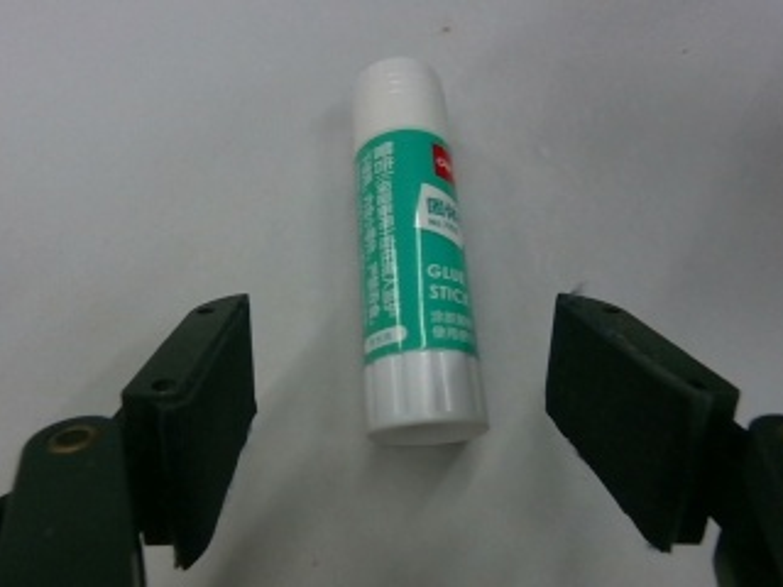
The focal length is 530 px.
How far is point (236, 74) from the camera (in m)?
0.17
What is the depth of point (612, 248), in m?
0.15
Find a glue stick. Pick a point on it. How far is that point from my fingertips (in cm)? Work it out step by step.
Where the fingertips would meet: at (404, 329), depth ≈ 11.4 cm
Glue stick: at (426, 404), depth ≈ 10.1 cm
Ahead = object depth - fingertip depth = 10.1 - 11.4 = -1.3 cm
Right of the fingertips ≈ 0.3 cm
Down from the fingertips ≈ 1.4 cm
Distance = √(ahead² + right² + down²) = √((-1.3)² + 0.3² + 1.4²) = 1.9 cm
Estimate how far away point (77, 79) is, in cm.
16.5
